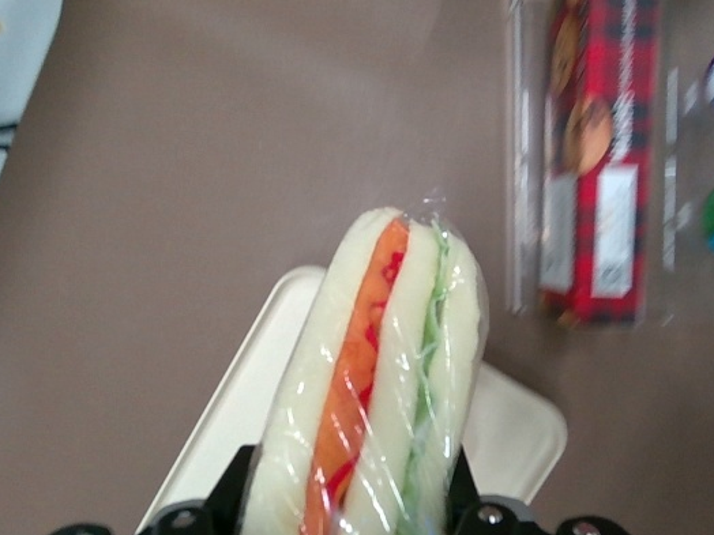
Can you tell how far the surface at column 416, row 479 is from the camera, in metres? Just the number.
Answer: 0.124
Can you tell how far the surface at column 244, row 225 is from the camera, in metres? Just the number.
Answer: 0.444
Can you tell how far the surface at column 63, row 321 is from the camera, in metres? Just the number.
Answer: 0.467
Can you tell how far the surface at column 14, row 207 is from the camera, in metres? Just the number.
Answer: 0.471
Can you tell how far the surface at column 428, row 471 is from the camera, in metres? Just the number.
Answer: 0.126
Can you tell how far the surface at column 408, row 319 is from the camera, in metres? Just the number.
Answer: 0.147
